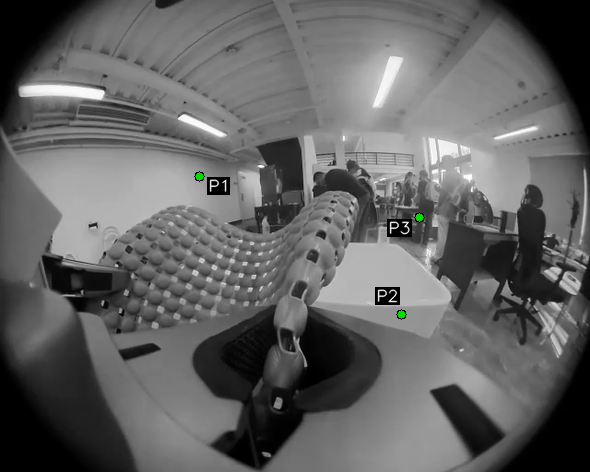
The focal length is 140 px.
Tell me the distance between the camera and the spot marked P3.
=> Approx. 229 cm
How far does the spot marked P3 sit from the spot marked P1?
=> Approx. 533 cm
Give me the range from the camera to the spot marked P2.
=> Approx. 37 cm
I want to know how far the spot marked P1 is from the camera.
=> Approx. 310 cm
